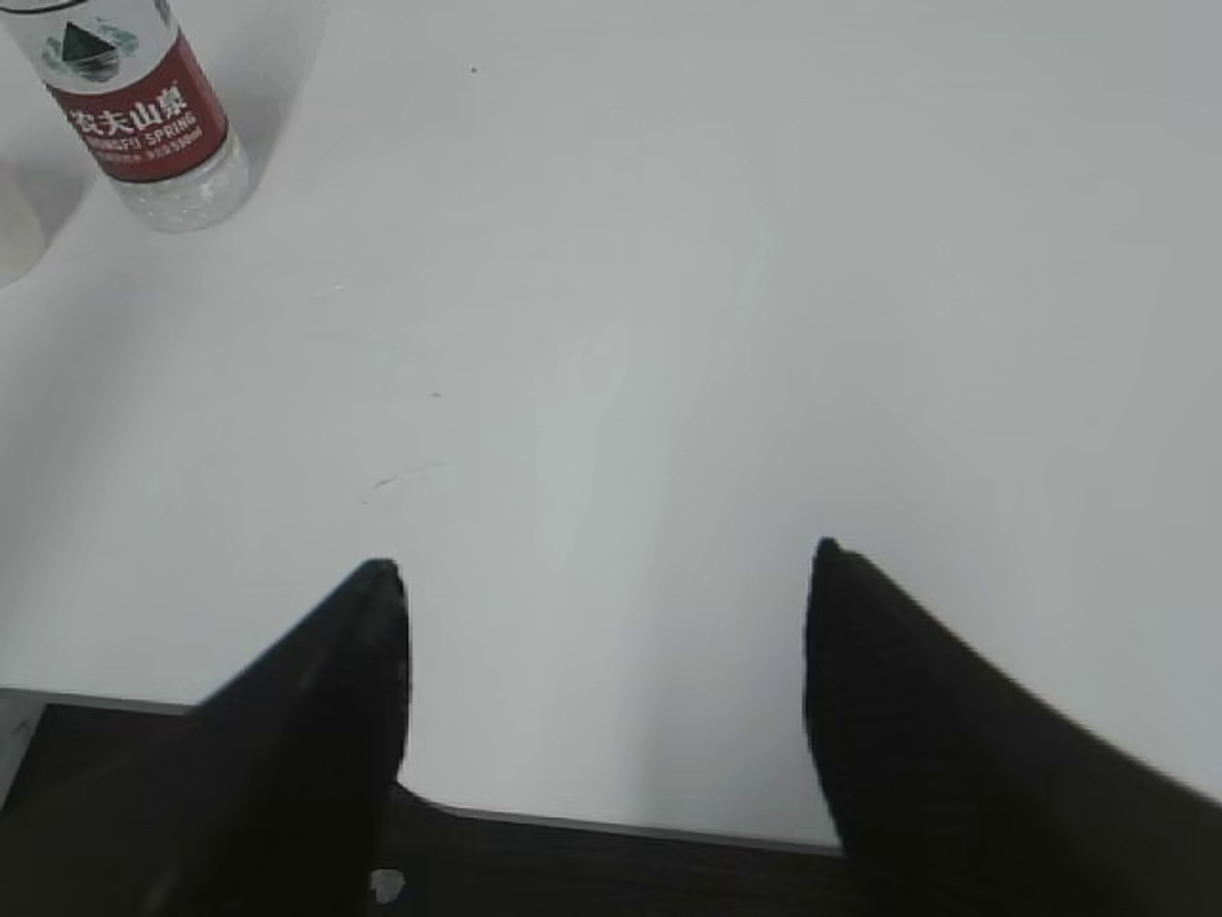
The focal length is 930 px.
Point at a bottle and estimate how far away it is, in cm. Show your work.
Pixel: (140, 115)
Edges: (77, 133), (193, 55)
Size in pixels = √((193 − 77)² + (133 − 55)²) = 140 px
Physical size ≈ 6.1 cm
Depth = focal length × physical size / size in pixels = 930 × 6.1 / 140 = 40.5 cm
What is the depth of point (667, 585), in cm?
35.2
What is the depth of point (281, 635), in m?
0.352
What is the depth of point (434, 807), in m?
0.317
